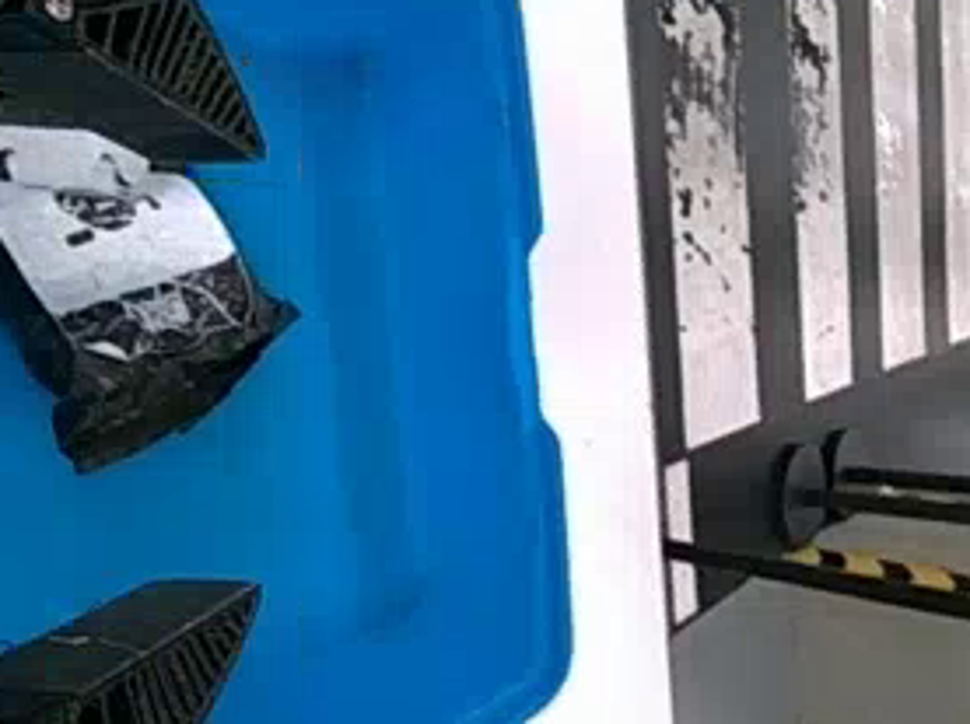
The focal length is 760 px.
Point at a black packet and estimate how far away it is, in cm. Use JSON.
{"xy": [89, 243], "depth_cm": 21.8}
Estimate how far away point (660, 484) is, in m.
1.876
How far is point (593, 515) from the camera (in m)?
0.466
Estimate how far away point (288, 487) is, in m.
0.317
